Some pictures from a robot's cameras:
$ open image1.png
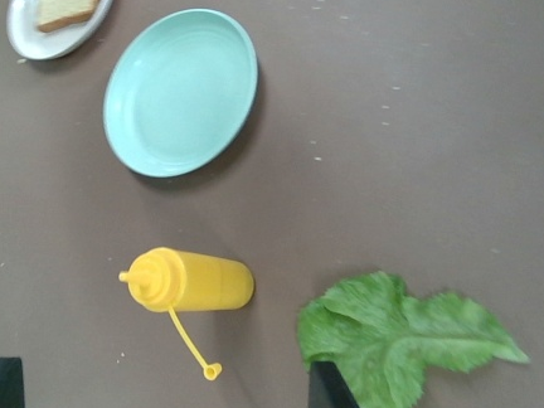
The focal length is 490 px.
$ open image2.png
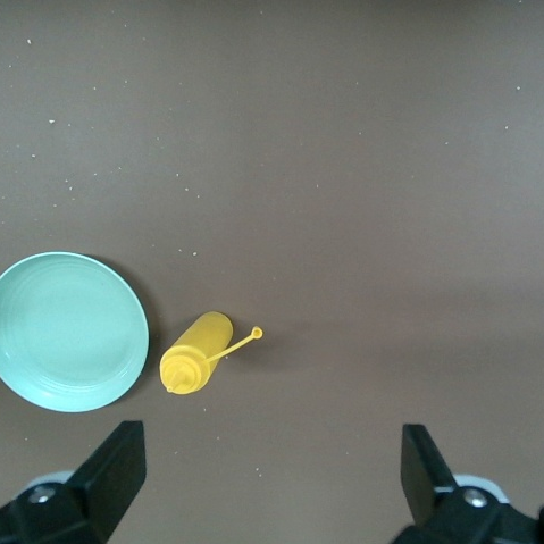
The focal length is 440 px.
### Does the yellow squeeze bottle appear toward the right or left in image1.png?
left

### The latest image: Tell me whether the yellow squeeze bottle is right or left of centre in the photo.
left

